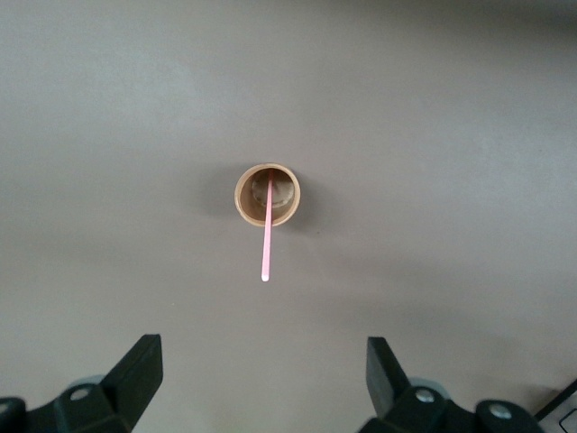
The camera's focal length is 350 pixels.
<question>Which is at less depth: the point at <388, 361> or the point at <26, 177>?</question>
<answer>point at <388, 361></answer>
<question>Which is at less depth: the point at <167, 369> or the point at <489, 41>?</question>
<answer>point at <489, 41></answer>
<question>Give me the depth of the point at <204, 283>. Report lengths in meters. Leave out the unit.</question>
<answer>0.589</answer>
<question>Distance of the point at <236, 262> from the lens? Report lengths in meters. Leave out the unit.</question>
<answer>0.582</answer>
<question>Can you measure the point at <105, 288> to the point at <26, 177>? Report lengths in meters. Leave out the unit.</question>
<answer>0.220</answer>
